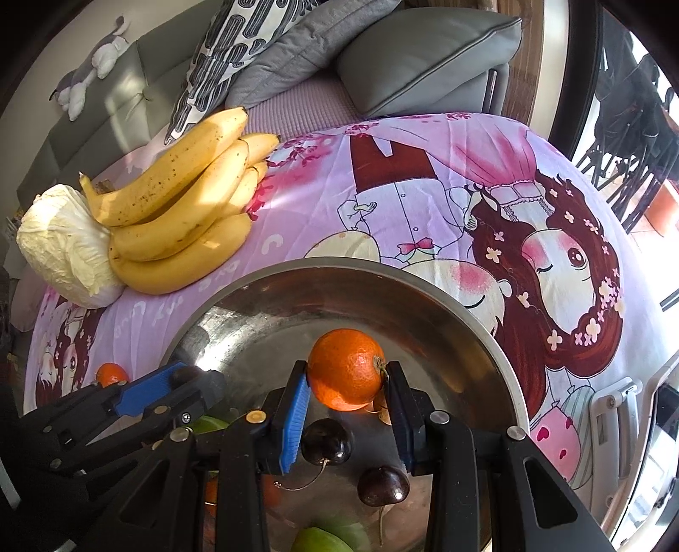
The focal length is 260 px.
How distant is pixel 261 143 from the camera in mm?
211

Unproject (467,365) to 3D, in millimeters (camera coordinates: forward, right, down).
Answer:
(128, 67, 36)

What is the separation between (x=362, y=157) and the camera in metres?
0.25

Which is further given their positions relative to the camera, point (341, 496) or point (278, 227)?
point (278, 227)

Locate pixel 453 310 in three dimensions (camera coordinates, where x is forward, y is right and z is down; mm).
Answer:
(129, 57, 6)

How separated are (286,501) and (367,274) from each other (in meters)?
0.15

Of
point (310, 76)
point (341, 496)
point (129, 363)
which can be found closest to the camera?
point (341, 496)

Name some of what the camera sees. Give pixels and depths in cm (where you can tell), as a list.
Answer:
- white bracket (614,406)
- orange mandarin (345,369): 10.2 cm

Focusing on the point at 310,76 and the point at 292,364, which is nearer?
the point at 292,364

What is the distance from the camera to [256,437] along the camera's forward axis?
70 millimetres

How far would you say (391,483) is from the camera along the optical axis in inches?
4.20

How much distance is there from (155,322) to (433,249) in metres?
0.26

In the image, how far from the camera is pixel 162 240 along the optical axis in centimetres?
17.9

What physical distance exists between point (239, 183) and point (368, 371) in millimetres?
197

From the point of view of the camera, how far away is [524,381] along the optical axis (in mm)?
128

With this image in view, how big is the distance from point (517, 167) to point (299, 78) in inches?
16.04

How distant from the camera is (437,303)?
0.13m

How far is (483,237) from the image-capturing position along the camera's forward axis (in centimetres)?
17.6
